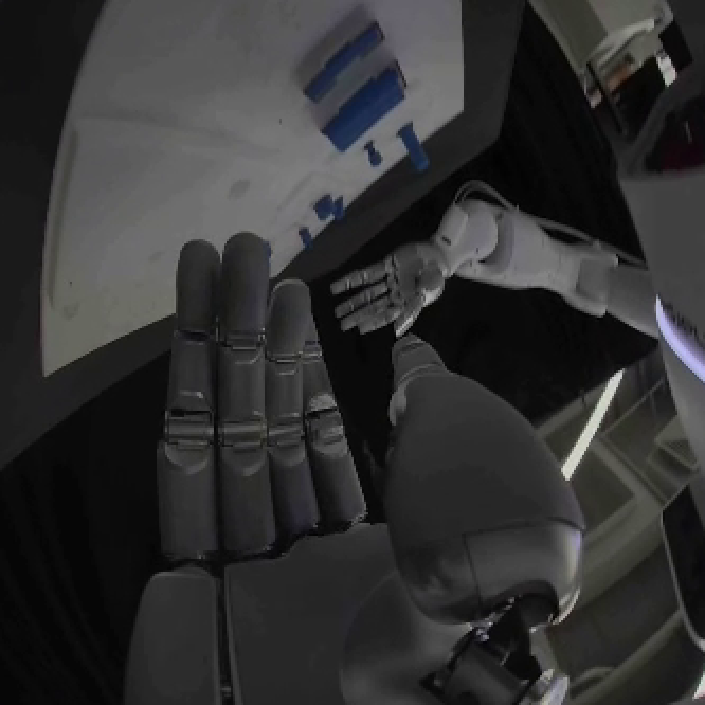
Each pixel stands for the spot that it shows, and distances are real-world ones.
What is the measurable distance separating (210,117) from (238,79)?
2.3 centimetres

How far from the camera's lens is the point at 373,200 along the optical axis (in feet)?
1.62

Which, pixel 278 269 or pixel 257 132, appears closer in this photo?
pixel 257 132

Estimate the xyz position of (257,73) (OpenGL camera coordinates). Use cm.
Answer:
(-5.4, 12.3, -12.5)

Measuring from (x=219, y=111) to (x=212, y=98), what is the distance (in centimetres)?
1.0

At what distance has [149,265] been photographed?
0.608ft

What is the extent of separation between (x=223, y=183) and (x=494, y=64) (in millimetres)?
322

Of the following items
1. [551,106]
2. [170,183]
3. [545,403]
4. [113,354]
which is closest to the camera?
[170,183]

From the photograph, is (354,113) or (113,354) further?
(113,354)

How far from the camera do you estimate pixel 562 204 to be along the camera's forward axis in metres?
1.09

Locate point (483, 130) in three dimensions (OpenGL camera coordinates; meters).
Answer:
(0.262, 0.367, -0.480)

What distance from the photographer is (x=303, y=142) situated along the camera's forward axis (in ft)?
0.70

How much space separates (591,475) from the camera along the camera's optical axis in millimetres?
2017

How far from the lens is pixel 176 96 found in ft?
0.34

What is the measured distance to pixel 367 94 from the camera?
16.3cm

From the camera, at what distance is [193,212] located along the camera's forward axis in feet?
0.60

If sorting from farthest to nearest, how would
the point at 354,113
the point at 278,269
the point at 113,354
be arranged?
the point at 278,269, the point at 113,354, the point at 354,113

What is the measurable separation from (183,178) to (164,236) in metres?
0.04

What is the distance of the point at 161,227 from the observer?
0.17 meters

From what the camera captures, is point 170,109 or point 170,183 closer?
point 170,109

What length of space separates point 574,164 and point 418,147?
53.69 inches

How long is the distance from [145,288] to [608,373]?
178.5 centimetres

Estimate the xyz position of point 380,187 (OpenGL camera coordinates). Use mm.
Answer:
(44, 222, -448)
